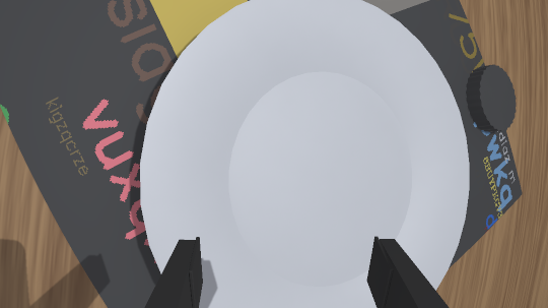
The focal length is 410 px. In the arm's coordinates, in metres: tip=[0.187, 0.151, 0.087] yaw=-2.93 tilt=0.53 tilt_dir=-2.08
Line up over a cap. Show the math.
Cap: pixel (491, 99)
Where the gripper would land: (201, 219)
Gap right in the image ~ 0.226 m
Gap up in the image ~ 0.082 m
Image right, in the arm's axes = (cos(yaw), sin(yaw)) = (cos(-2.93), sin(-2.93)) = (-0.978, -0.210)
Image up, in the arm's axes = (-sin(yaw), cos(yaw)) = (0.210, -0.978)
Move = gap right * image right + gap up * image up = 0.226 * (-0.978, -0.210) + 0.082 * (0.210, -0.978) = (-0.204, -0.128) m
Goal = tip + move = (0.187, 0.151) + (-0.204, -0.128) = (-0.017, 0.023) m
Length of the move = sqrt((-0.204)**2 + (-0.128)**2) = 0.241 m
Already lined up (within 0.02 m)? 0.241 >= 0.02, so no
